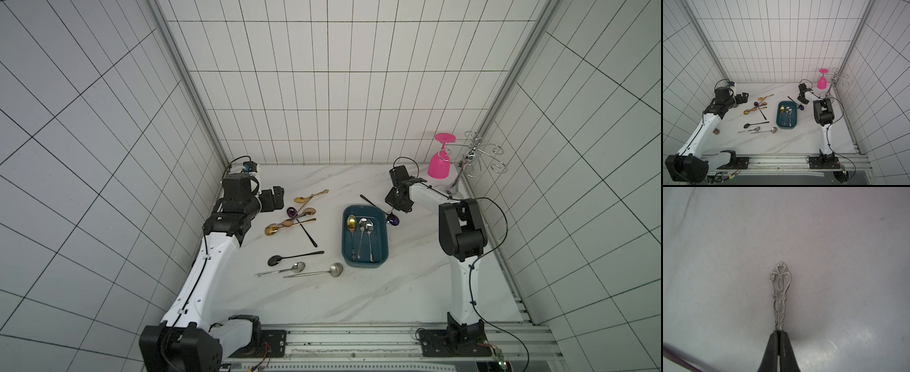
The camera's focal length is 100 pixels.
how far between the spot at [791, 293] and the glossy purple spoon located at [675, 356]
Give it in cm.
=> Straight line: 16.1 cm.
What distance separates the glossy purple spoon located at [675, 356] from the camera in cm?
=> Maybe 11.5 cm.
Compute the norm of the vector from the spot at [688, 344] to the spot at [727, 330]. Give it in cm.
=> 5.7 cm or so.
